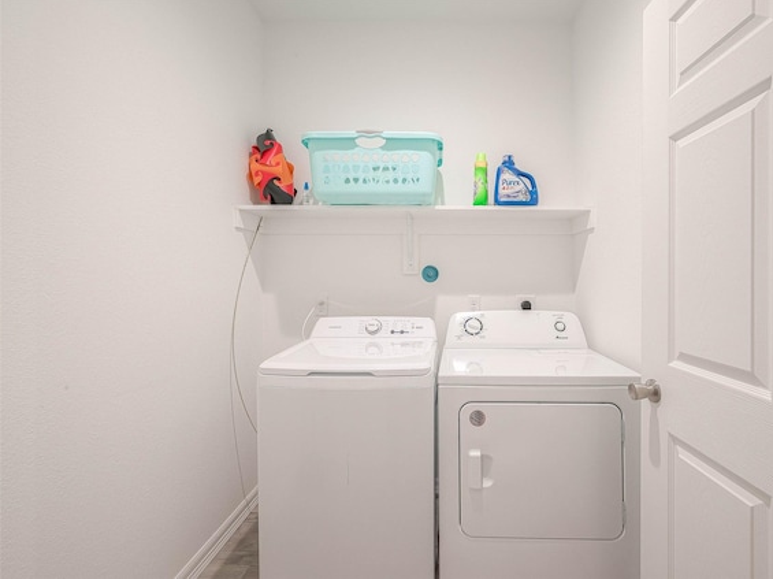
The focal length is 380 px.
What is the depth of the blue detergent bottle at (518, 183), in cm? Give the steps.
Edge pixels: (511, 154), (511, 206)
Physical size ≈ 27.4 cm
Apparent size = 206 − 154 = 52 px
Distance from the camera = focal length × physical size ÷ apparent size = 380 × 27.4 ÷ 52 = 200.2 cm
